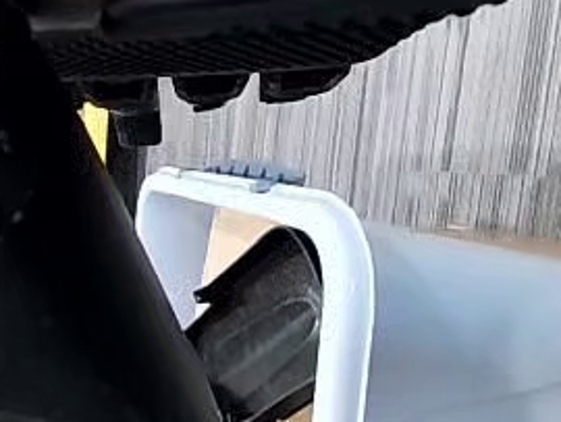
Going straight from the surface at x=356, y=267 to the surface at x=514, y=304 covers 14.7 cm.
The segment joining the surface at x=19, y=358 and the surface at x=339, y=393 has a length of 32.0 cm.
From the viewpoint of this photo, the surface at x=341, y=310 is 34.8 cm away.
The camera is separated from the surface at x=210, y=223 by 68.4 cm.
